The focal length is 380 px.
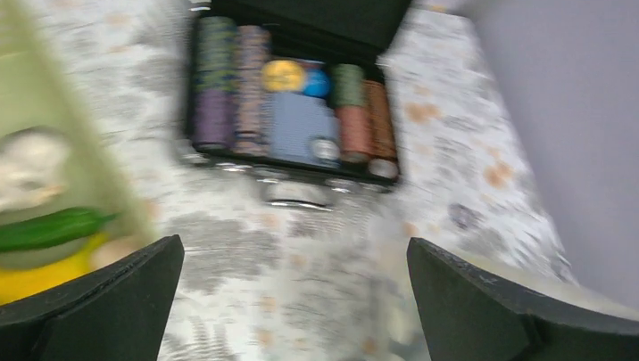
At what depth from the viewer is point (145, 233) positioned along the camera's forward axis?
32.6 cm

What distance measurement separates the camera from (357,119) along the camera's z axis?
518mm

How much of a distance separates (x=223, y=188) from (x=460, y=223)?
371 mm

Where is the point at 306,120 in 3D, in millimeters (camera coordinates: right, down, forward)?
(-18, -76, 499)

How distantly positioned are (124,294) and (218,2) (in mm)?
473

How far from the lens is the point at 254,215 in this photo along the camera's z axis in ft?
1.461

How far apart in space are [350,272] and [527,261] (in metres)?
0.350

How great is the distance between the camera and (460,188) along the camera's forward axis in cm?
63.4

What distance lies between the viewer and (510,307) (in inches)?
3.18

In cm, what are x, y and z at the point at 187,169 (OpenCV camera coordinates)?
(-14.9, -1.2, 42.7)

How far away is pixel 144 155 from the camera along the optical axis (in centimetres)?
41.0

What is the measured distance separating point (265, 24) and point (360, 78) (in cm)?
14.9

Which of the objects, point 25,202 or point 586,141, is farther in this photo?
point 586,141

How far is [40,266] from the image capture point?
0.321 meters

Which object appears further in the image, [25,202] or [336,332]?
[336,332]

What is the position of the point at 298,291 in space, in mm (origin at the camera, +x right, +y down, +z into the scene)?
(-25, 128, 435)

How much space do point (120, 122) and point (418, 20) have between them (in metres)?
0.589

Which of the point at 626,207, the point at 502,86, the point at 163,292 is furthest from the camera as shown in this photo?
the point at 502,86

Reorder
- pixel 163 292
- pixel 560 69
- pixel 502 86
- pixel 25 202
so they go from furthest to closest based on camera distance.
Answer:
pixel 502 86
pixel 560 69
pixel 25 202
pixel 163 292

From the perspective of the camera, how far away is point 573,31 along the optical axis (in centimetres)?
70.0

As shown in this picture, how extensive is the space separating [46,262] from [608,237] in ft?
2.707

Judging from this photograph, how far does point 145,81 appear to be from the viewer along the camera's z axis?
444mm

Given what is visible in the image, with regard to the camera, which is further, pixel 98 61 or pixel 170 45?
pixel 170 45
